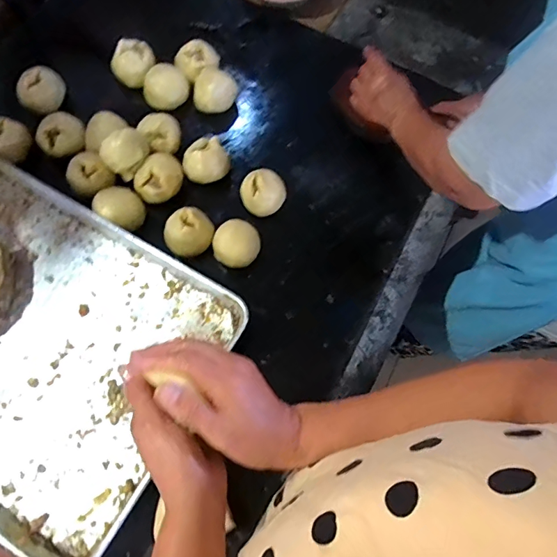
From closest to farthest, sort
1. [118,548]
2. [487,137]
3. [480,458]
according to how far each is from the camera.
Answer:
[480,458]
[487,137]
[118,548]

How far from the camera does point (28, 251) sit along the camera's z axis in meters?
0.695

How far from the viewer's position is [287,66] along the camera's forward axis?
867mm

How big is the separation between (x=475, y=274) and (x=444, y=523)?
646 millimetres

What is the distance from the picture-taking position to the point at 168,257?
2.125 ft

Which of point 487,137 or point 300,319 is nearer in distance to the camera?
point 487,137

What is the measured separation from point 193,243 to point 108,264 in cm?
14.1

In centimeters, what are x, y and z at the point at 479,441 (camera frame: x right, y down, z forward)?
(11.1, 9.0, 24.3)

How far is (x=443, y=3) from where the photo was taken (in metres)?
0.884

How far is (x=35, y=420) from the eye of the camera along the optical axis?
1.996 feet

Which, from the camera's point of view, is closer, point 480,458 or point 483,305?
point 480,458

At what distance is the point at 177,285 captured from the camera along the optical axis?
26.55 inches

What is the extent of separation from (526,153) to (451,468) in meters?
0.332

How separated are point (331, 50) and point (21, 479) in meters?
0.868

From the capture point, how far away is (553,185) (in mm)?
432

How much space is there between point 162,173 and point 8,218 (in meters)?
0.266

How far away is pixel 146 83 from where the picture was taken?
2.545ft

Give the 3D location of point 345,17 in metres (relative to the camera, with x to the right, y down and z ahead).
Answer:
(0.142, -0.554, 0.927)

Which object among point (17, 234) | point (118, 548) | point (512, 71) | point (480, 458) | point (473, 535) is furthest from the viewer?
point (17, 234)

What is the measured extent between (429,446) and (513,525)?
7.2cm

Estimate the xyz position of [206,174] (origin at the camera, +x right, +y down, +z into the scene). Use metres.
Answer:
(-0.117, -0.169, 0.710)

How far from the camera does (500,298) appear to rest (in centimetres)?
70.3

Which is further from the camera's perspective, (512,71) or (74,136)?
(74,136)
